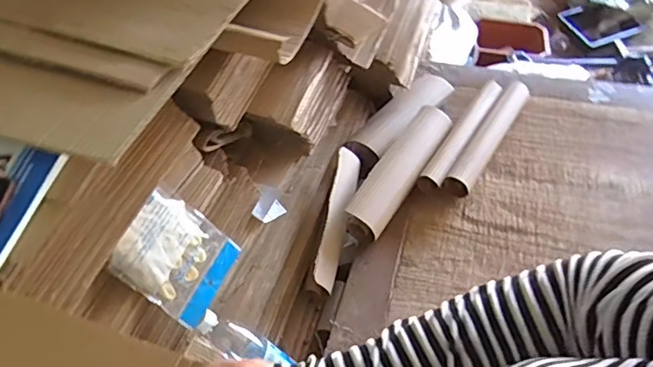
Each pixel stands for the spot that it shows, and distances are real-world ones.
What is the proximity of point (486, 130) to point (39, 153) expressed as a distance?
898 millimetres

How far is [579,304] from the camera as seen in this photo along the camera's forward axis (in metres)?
0.34

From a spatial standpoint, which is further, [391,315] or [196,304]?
[391,315]

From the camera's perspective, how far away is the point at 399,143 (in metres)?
1.14

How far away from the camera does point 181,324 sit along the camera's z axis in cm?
74.3

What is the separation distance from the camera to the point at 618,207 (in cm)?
105.8

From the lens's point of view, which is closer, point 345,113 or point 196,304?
point 196,304

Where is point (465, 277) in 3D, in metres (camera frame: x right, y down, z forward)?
(0.255, 0.173, 0.958)

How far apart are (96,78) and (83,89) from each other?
0.070 feet

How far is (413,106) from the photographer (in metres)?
1.21

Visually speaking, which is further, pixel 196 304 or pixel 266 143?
pixel 266 143

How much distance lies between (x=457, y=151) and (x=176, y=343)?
2.132 feet

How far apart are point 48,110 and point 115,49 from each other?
117 millimetres

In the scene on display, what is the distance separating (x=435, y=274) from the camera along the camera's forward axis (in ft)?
3.17

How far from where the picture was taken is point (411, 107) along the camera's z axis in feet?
3.98

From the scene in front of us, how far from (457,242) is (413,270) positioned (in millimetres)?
112

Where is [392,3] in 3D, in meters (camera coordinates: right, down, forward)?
(0.149, -0.407, 1.185)

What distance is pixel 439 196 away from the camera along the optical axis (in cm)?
107.8

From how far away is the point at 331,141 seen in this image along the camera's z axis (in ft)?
3.69

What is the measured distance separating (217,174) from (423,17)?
2.475 ft

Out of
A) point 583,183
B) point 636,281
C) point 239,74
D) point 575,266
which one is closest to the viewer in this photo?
point 636,281

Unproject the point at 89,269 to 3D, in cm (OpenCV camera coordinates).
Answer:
(-28.5, 10.3, 62.9)

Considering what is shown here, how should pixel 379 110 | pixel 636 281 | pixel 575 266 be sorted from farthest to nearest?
1. pixel 379 110
2. pixel 575 266
3. pixel 636 281
